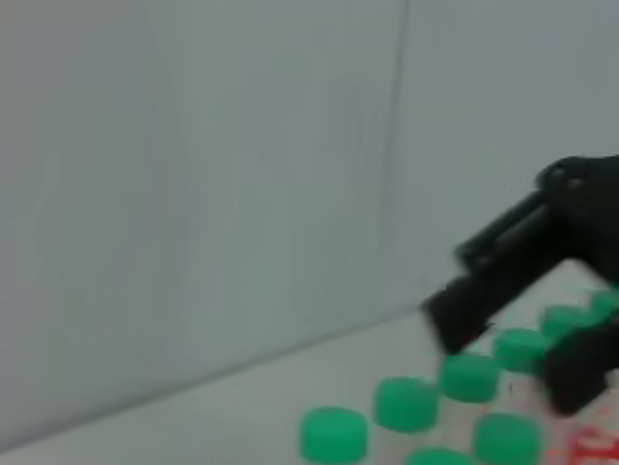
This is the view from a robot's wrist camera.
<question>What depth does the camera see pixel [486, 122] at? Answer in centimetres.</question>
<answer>80.7 cm.</answer>
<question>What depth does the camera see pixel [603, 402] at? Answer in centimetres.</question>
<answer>51.3 cm.</answer>
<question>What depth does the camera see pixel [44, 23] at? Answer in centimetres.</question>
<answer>54.4 cm.</answer>
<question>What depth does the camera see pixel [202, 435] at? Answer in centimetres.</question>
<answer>61.5 cm.</answer>
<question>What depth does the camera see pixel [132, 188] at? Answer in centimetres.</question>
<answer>60.4 cm.</answer>
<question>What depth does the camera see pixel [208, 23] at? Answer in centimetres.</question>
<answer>61.3 cm.</answer>
